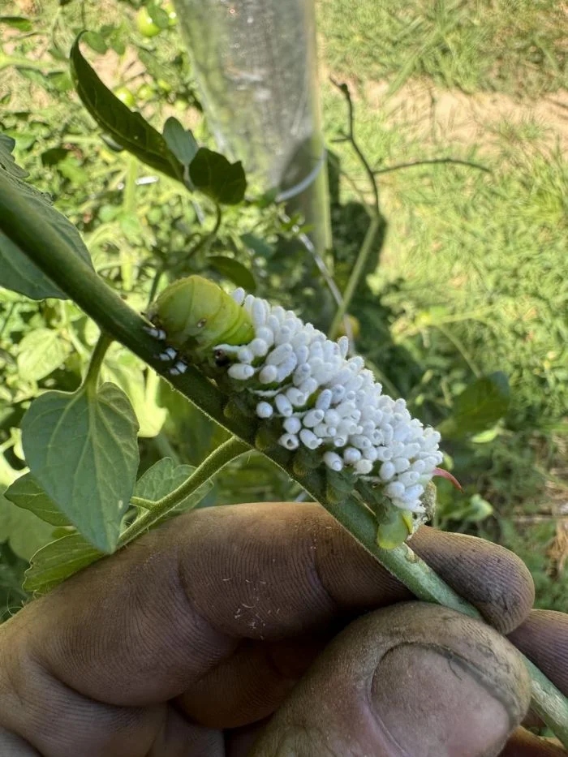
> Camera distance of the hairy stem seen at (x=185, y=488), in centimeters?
The hairy stem seen at (x=185, y=488) sits about 16.7 centimeters away.
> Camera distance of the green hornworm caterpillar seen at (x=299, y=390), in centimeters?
The green hornworm caterpillar seen at (x=299, y=390) sits about 15.4 centimeters away.
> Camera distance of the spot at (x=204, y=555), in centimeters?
The spot at (x=204, y=555) sits about 20.6 centimeters away.
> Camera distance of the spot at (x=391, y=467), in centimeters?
The spot at (x=391, y=467) sits about 16.0 centimeters away.
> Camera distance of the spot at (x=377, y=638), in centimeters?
The spot at (x=377, y=638) sits about 17.9 centimeters away.
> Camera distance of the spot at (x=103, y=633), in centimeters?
The spot at (x=103, y=633) sits about 20.0 centimeters away.
